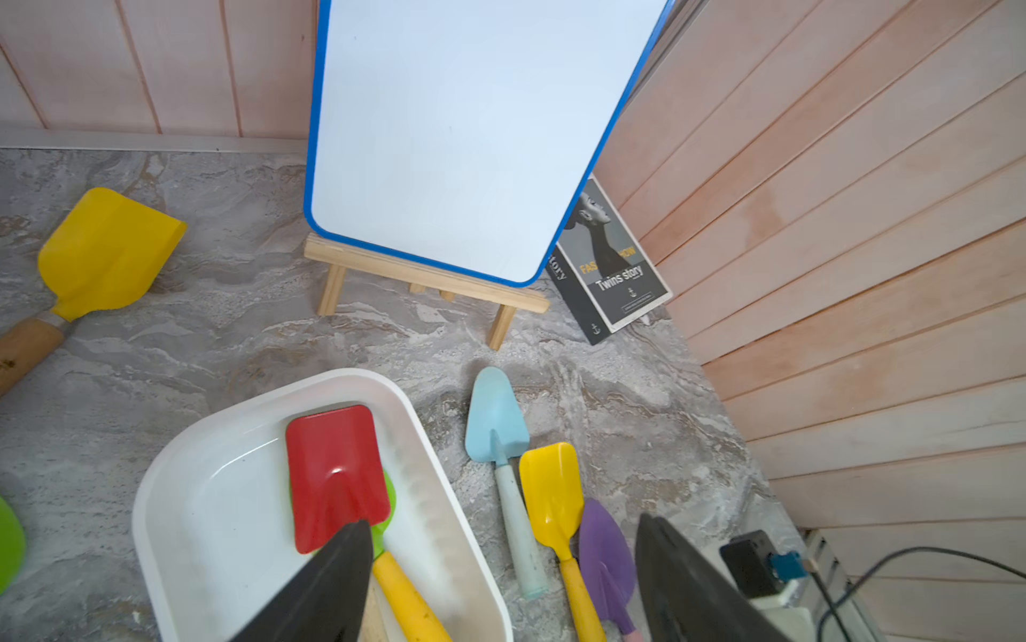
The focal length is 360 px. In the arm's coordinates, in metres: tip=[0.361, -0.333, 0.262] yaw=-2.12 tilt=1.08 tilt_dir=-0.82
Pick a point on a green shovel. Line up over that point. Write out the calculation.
Green shovel: pixel (408, 600)
Where the gripper would land: (364, 551)
Error right in the image: about 0.032 m
Error up in the image: about -0.030 m
Image right, in the arm's axes = (cos(yaw), sin(yaw)) = (cos(-2.12), sin(-2.12)) = (-0.522, -0.853)
Image up, in the arm's axes = (-sin(yaw), cos(yaw)) = (0.853, -0.522)
Move = error right * image right + error up * image up = 0.032 * (-0.522, -0.853) + (-0.030) * (0.853, -0.522) = (-0.042, -0.012) m
New position = tip + move = (0.361, -0.333) + (-0.042, -0.012) = (0.319, -0.345) m
Distance to move = sqrt((-0.042)^2 + (-0.012)^2) = 0.044 m
Lined up to begin with (within 0.02 m)? 0.044 >= 0.02, so no
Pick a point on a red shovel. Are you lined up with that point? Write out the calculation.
Red shovel: pixel (333, 473)
Where the gripper would land: (364, 551)
Error right in the image: about -0.036 m
Error up in the image: about 0.049 m
Image right, in the arm's axes = (cos(yaw), sin(yaw)) = (cos(-2.12), sin(-2.12)) = (-0.522, -0.853)
Image up, in the arm's axes = (-sin(yaw), cos(yaw)) = (0.853, -0.522)
Move = error right * image right + error up * image up = -0.036 * (-0.522, -0.853) + 0.049 * (0.853, -0.522) = (0.061, 0.005) m
New position = tip + move = (0.361, -0.333) + (0.061, 0.005) = (0.422, -0.328) m
Distance to move = sqrt(0.061^2 + 0.005^2) = 0.061 m
Lined up (within 0.02 m)? 0.061 >= 0.02, so no
